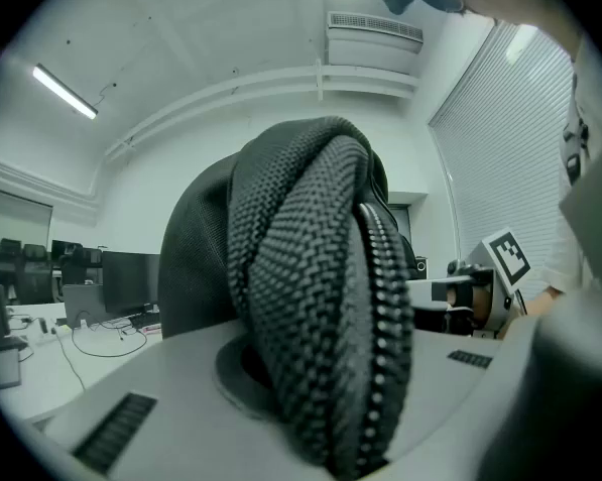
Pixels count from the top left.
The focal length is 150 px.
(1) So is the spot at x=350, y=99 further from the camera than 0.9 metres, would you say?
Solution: Yep.
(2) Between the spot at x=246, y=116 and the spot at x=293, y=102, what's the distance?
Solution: 0.58 metres.
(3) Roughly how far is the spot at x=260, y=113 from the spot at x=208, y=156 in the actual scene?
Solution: 0.78 metres.
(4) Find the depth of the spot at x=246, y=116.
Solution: 1.43 metres.
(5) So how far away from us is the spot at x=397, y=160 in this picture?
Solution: 1.18 metres.
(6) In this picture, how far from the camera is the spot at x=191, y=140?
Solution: 1.49 metres.
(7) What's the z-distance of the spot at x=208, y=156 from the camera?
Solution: 1.41 metres.
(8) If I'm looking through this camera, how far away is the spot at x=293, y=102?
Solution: 1.39 metres.
